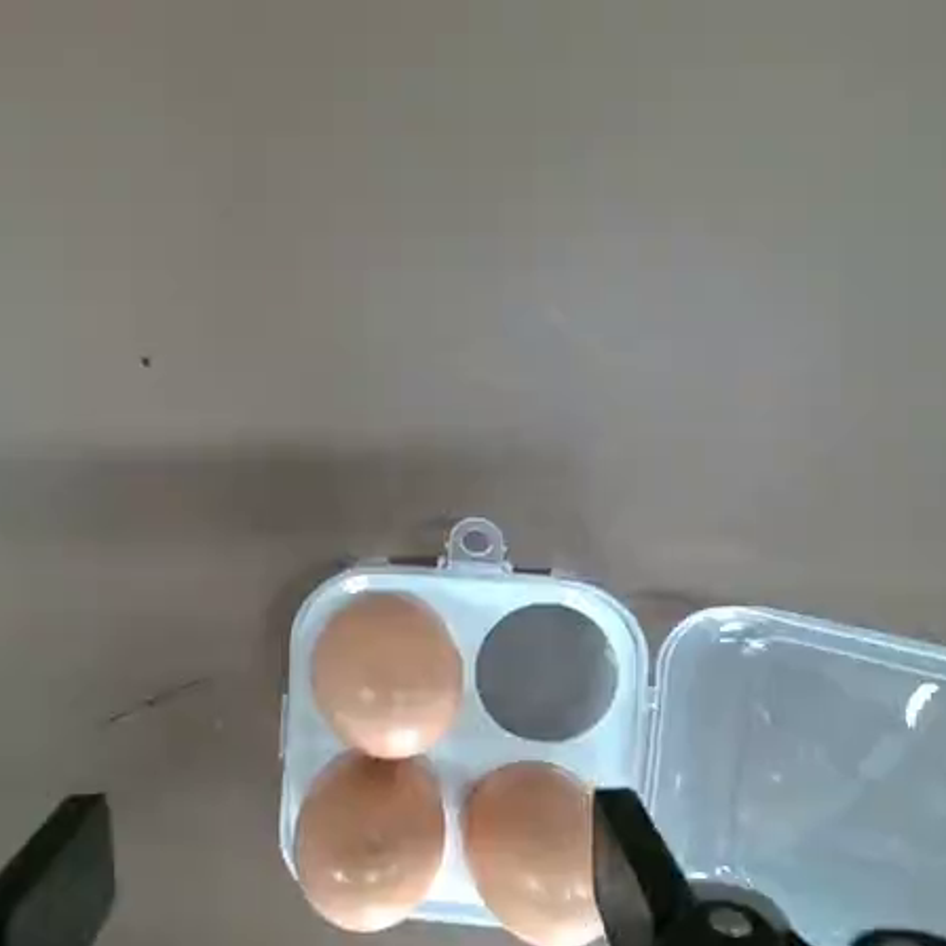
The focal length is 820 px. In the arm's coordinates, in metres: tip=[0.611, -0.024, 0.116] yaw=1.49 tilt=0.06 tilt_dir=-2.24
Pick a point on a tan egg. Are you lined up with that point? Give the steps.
Tan egg: at (385, 655)
Going straight down, the gripper lands at: (382, 701)
Error right in the image ≈ 0.000 m
Error up in the image ≈ 0.010 m
Image right, in the arm's axes = (cos(yaw), sin(yaw)) = (cos(1.49), sin(1.49)) = (0.081, 0.997)
Image up, in the arm's axes = (-sin(yaw), cos(yaw)) = (-0.997, 0.081)
Move = error right × image right + error up × image up = 0.000 × (0.081, 0.997) + 0.010 × (-0.997, 0.081) = (-0.010, 0.001) m
Goal = tip + move = (0.611, -0.024) + (-0.010, 0.001) = (0.601, -0.023) m
Distance to move = √((-0.010)² + 0.001²) = 0.010 m
Lined up (within 0.02 m)? 0.010 < 0.02, so yes
